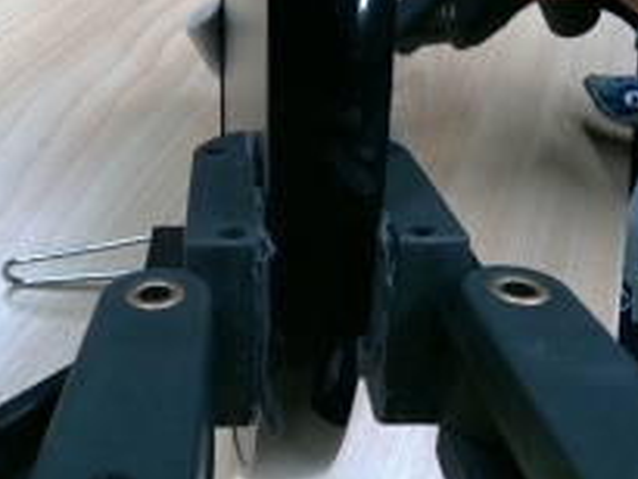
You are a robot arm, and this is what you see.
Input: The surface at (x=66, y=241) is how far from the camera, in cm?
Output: Measured from the camera, the surface at (x=66, y=241) is 22.9 cm away.
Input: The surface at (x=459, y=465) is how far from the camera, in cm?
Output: Measured from the camera, the surface at (x=459, y=465) is 7.9 cm away.
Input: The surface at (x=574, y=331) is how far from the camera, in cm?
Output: Measured from the camera, the surface at (x=574, y=331) is 7.3 cm away.
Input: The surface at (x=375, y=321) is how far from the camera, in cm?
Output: Measured from the camera, the surface at (x=375, y=321) is 9.2 cm away.
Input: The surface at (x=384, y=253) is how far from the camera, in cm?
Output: Measured from the camera, the surface at (x=384, y=253) is 8.7 cm away.
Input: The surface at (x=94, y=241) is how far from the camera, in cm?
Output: Measured from the camera, the surface at (x=94, y=241) is 23.3 cm away.
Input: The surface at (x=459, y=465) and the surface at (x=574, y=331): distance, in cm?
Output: Measured in 3D, the distance from the surface at (x=459, y=465) to the surface at (x=574, y=331) is 2.0 cm.
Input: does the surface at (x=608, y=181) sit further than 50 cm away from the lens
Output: Nope.
